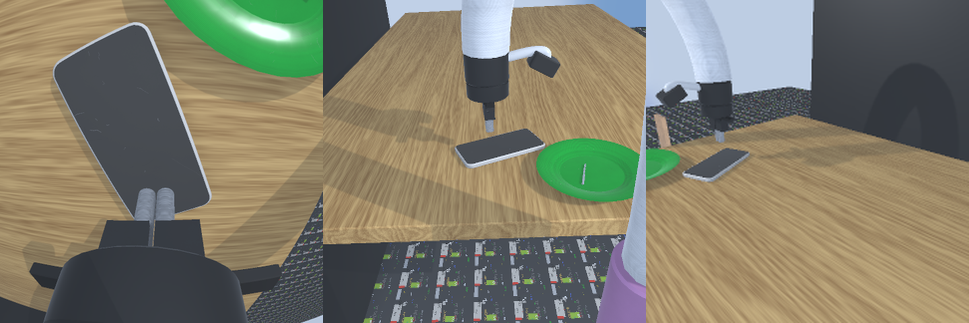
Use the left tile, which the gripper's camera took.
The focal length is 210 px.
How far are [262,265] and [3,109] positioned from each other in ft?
1.085

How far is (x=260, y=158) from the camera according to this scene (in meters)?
0.161

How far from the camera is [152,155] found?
152 millimetres

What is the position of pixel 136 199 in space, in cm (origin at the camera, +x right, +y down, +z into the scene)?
(-2.0, 3.1, 17.1)

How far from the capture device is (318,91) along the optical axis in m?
0.131

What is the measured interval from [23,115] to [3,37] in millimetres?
66

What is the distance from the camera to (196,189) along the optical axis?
165 millimetres

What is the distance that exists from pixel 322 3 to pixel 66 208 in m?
0.280

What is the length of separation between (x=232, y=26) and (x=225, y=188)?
125mm

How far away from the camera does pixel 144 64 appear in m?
0.121

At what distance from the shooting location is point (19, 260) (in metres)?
0.247

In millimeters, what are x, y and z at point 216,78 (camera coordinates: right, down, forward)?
(36, -55, 132)

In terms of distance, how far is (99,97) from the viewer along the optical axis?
132 mm

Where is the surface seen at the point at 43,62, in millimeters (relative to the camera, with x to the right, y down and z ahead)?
(-85, -70, 126)

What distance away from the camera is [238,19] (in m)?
0.105

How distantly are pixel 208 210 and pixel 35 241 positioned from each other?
0.680ft

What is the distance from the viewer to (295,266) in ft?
5.651
